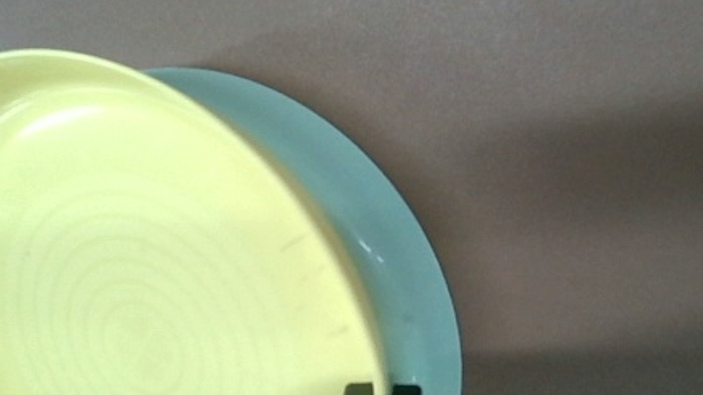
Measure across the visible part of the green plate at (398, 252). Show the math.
Physical size ≈ 11.6 cm
Opposite edges: (232, 76), (461, 384)
Apparent size = √((461 − 232)² + (384 − 76)²) = 384 px
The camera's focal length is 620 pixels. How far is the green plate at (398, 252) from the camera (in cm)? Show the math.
Depth = focal length × physical size ÷ apparent size = 620 × 11.6 ÷ 384 = 18.7 cm
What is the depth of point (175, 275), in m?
0.191
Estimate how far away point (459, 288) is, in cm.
18.0
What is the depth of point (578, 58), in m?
0.155
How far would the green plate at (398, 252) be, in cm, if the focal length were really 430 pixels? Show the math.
Depth = focal length × physical size ÷ apparent size = 430 × 11.6 ÷ 384 = 13.0 cm
